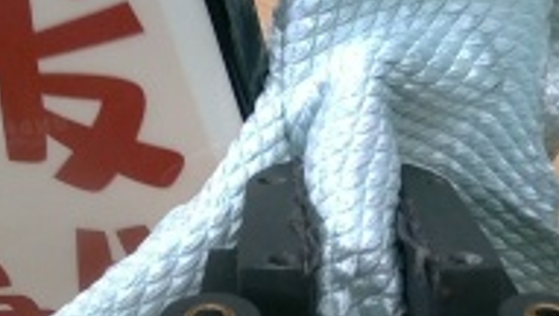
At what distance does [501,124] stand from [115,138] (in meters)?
0.073

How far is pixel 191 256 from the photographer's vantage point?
9.5cm

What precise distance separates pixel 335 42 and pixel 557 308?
0.178 feet

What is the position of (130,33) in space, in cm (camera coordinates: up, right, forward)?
(2.2, -2.6, 11.3)

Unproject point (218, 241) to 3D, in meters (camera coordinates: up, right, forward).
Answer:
(-0.013, -0.009, 0.096)

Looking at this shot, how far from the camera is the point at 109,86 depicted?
120mm

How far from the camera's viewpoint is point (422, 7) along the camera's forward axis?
102mm

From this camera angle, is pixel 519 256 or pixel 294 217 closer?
pixel 294 217

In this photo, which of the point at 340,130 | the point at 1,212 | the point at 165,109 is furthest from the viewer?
the point at 1,212

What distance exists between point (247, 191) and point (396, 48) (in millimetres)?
33

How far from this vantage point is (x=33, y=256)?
0.153m

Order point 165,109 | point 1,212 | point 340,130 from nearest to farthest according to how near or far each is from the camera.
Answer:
point 340,130
point 165,109
point 1,212

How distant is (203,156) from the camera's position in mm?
106

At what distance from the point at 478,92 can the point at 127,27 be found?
0.198 ft

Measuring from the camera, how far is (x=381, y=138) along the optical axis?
0.094m

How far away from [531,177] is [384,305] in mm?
38

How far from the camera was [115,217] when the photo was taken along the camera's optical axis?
0.140m

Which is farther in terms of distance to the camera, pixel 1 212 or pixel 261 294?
pixel 1 212

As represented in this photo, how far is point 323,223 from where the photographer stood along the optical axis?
0.087 m

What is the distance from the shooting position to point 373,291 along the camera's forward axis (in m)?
0.083

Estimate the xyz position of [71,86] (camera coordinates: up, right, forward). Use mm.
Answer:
(14, -39, 122)

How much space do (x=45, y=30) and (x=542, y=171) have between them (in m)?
0.090

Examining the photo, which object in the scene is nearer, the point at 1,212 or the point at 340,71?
the point at 340,71
